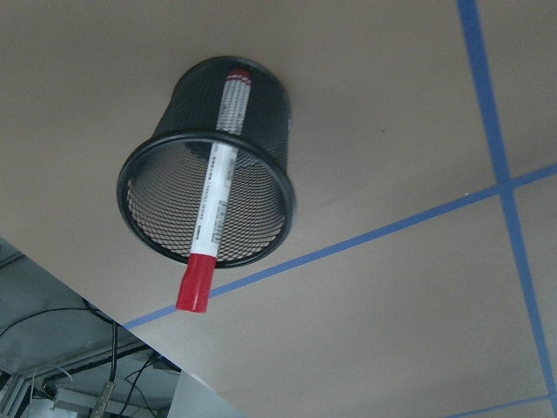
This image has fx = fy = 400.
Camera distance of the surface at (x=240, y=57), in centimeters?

around 25.2 centimeters

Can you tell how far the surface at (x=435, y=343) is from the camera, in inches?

around 18.2 inches

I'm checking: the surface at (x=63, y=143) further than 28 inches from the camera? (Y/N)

N

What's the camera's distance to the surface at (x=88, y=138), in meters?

around 0.296 meters

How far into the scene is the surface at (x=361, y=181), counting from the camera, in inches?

around 12.3 inches

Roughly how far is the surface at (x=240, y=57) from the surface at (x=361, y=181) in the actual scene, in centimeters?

around 12.9 centimeters

